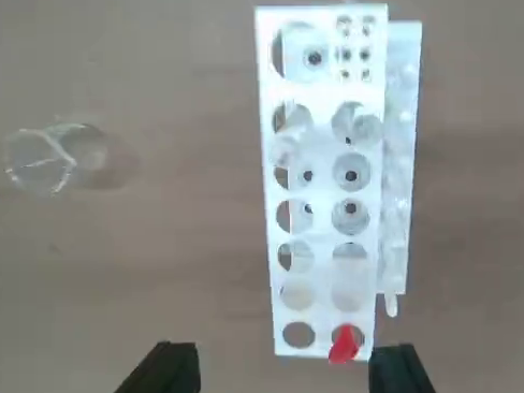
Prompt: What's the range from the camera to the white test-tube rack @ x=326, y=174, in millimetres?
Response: Maybe 242 mm.

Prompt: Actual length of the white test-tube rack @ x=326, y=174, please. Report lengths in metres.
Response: About 0.199 m, I think.

